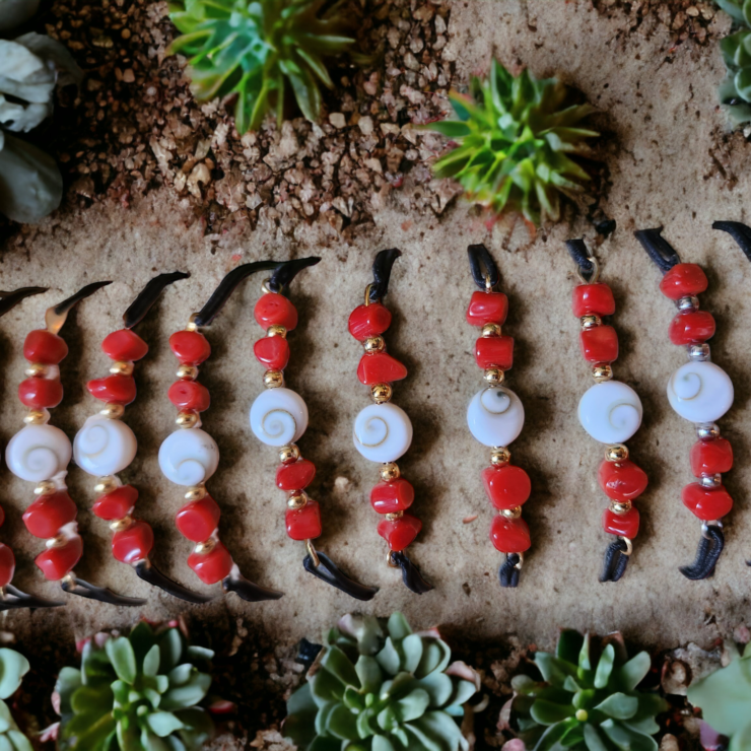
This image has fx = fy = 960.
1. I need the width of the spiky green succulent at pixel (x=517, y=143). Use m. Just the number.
0.028
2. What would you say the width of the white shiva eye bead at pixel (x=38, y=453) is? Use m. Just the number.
0.012
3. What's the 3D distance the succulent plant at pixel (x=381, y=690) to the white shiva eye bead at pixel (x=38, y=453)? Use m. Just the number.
0.076
